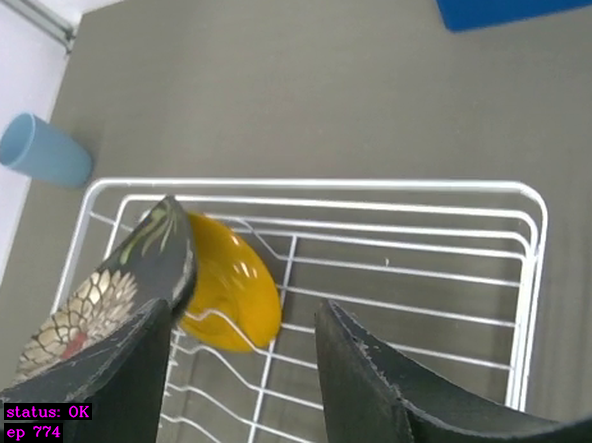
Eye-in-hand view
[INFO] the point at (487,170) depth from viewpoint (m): 0.424
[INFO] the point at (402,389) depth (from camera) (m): 0.083
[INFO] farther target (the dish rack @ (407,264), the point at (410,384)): dish rack @ (407,264)
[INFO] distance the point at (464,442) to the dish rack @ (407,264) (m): 0.388
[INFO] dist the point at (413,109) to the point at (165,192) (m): 0.301
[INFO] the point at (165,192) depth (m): 0.599
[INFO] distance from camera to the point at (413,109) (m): 0.474
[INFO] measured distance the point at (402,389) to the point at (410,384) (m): 0.003
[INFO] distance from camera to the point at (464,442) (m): 0.049
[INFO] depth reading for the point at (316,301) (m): 0.458
